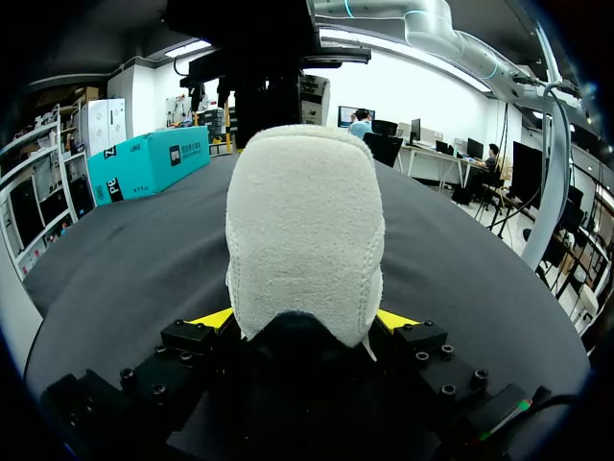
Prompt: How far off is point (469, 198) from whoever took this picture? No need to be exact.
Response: 262 cm

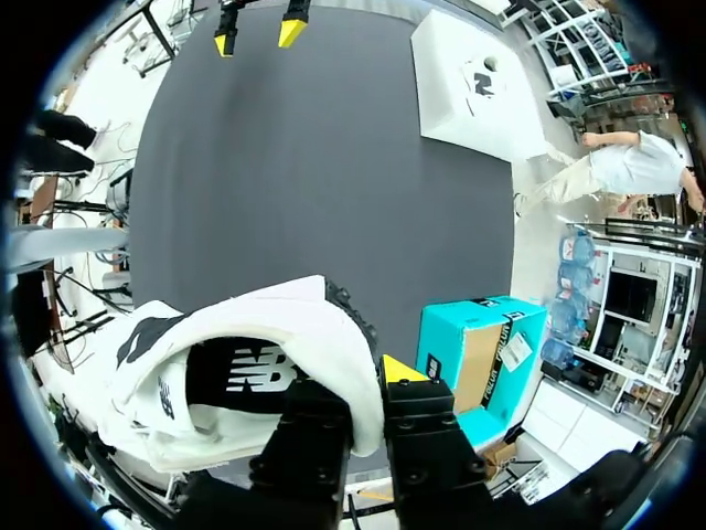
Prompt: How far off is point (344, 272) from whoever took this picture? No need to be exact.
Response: 45 cm

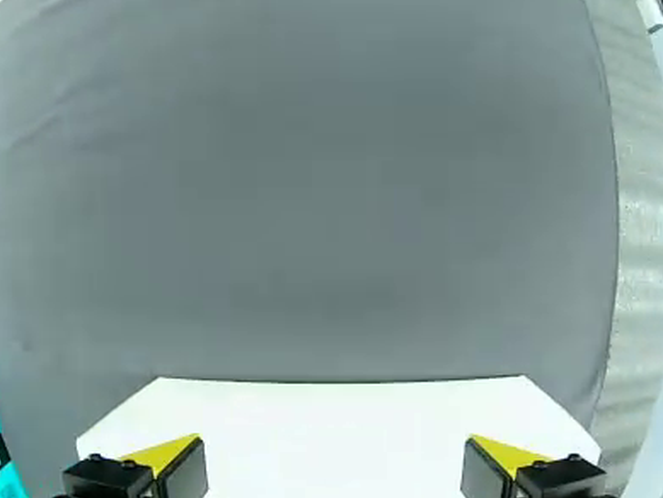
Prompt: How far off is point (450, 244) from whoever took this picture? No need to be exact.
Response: 31 cm

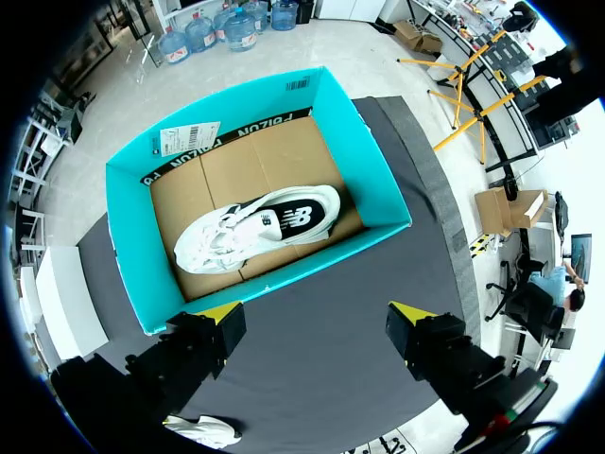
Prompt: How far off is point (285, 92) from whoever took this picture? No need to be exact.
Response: 27 cm

